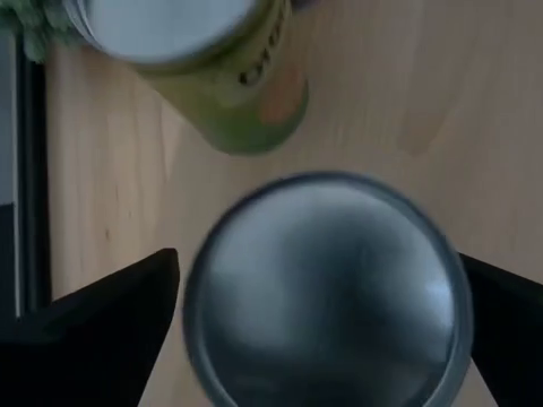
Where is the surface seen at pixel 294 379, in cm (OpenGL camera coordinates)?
(0.5, -4.0, -8.1)

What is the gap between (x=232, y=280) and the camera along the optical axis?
89 mm

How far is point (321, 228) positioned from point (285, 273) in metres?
0.01

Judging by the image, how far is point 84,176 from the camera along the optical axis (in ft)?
1.25

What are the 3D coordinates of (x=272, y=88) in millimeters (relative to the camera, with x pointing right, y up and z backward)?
(0, 46, -147)

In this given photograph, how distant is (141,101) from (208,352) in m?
0.35

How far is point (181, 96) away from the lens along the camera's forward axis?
130 millimetres

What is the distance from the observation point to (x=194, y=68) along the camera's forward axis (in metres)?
0.11

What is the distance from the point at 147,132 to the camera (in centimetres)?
37.4

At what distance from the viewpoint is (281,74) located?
5.74 inches

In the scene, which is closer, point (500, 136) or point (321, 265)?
point (321, 265)

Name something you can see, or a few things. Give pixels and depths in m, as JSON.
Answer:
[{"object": "can", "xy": [324, 295], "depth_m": 0.084}]

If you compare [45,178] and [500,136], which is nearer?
[500,136]

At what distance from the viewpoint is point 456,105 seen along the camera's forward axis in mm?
179

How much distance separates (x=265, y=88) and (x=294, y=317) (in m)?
0.09

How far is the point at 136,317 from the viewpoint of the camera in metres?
0.08

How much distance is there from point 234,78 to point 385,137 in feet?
0.30

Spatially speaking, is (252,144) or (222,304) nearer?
(222,304)
